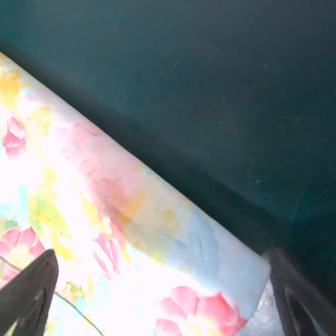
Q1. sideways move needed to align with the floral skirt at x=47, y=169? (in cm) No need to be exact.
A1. About 7 cm to the left.

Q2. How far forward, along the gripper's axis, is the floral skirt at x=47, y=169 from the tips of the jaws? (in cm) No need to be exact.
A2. Looks like 6 cm.

